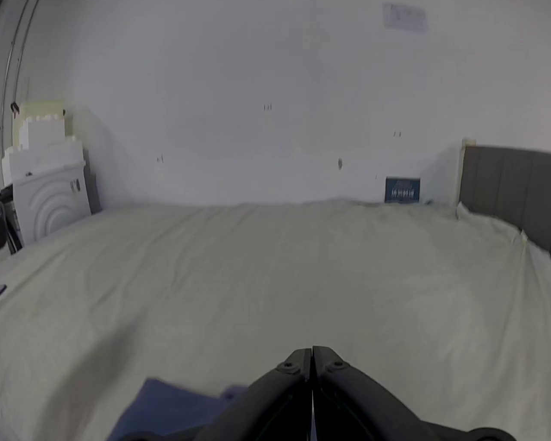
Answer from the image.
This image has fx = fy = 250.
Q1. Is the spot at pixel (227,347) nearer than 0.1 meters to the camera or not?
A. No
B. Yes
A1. A.

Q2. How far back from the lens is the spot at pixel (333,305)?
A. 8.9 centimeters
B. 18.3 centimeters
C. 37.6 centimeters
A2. C.

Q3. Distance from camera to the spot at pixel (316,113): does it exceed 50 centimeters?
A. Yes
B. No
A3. A.

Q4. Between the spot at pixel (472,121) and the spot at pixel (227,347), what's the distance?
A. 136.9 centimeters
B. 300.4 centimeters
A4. A.

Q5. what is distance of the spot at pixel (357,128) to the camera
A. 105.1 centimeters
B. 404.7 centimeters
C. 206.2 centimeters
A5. A.

